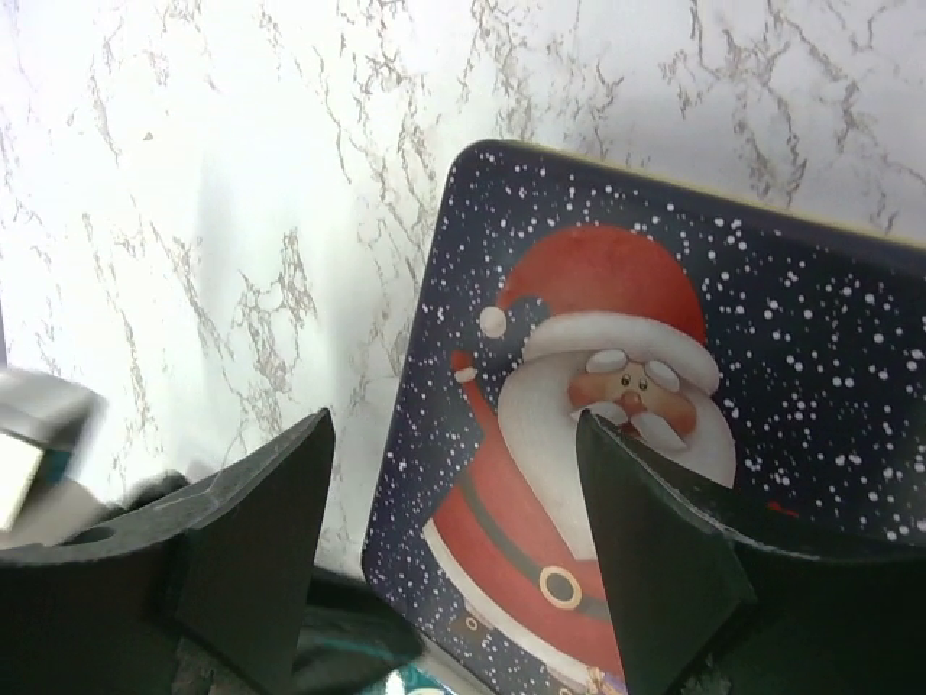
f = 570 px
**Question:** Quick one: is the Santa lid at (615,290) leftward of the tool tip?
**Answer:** Nope

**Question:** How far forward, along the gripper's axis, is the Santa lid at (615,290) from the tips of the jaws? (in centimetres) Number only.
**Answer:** 2.2

